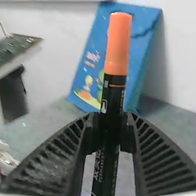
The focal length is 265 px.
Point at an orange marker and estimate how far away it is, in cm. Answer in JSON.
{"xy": [116, 49], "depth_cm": 12.5}
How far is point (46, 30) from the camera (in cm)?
92.8
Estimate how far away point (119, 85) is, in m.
0.126
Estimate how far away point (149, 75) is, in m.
0.626
